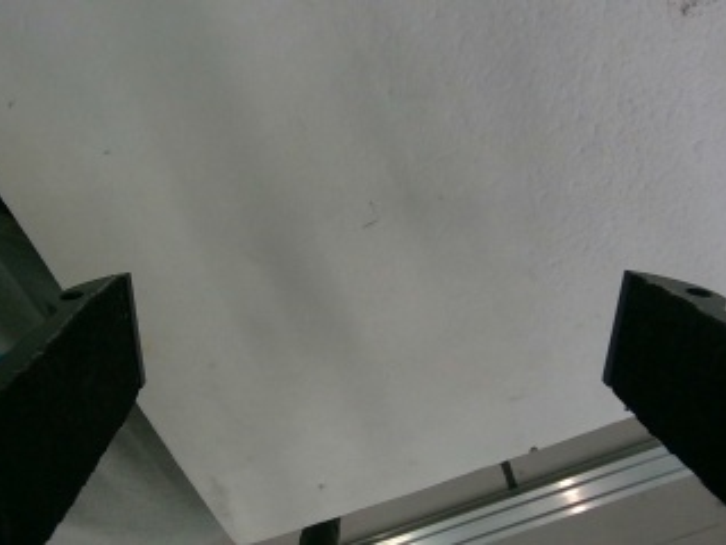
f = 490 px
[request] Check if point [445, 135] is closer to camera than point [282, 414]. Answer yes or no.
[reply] yes
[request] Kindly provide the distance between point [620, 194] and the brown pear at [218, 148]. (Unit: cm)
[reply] brown pear not found
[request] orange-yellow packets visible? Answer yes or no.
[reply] no
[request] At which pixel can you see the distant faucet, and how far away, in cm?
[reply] no distant faucet visible
